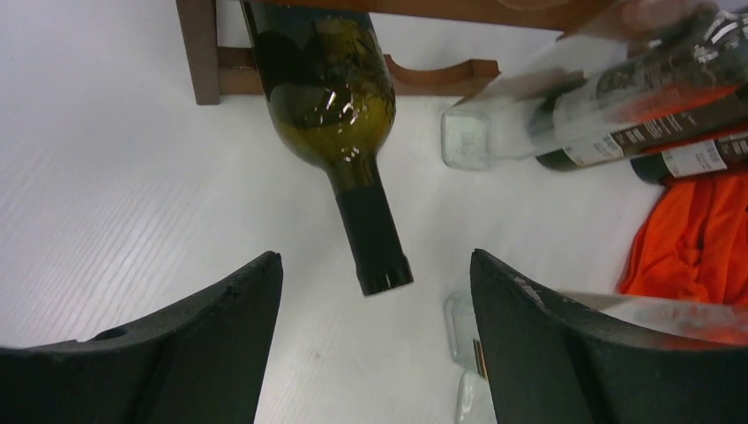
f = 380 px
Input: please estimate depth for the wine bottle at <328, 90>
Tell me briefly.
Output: 199 mm, roughly.
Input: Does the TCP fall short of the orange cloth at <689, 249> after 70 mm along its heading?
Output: yep
